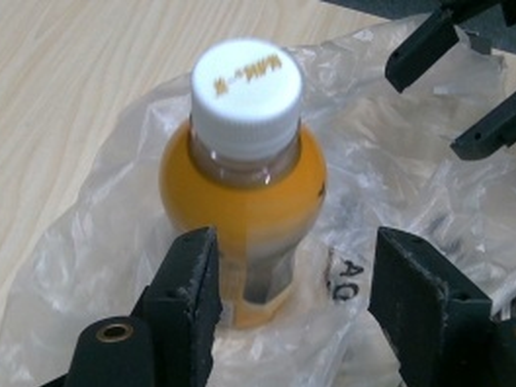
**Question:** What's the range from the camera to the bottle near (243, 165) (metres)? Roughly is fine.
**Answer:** 0.12

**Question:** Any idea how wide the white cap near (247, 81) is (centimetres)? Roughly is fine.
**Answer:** 3

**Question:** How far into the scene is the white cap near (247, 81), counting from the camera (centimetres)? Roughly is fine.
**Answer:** 11

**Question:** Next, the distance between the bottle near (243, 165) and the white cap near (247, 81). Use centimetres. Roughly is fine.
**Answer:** 2

